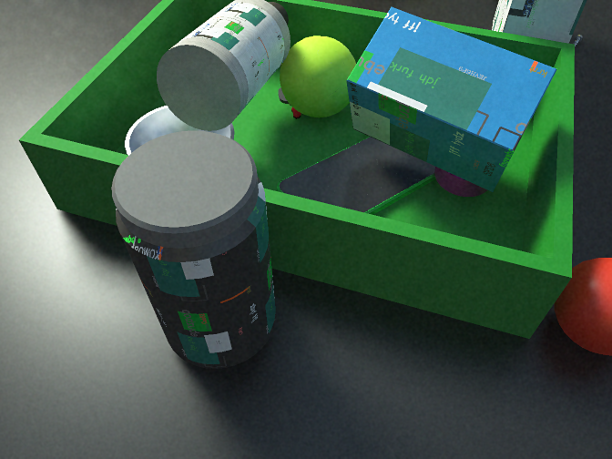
Depth estimate for the box seen at (x=445, y=96), please. Give it in centimeters. 35.7 cm
For the jar seen at (x=199, y=244) and the bottle seen at (x=224, y=63), whose distance to the camera is larger? the bottle
What depth does the camera see the surface at (x=509, y=29) at? Give it in centimeters. 47.0 cm
Say how far the bottle seen at (x=224, y=63) is from the jar seen at (x=199, y=244). Give it in centimeters. 16.9 cm
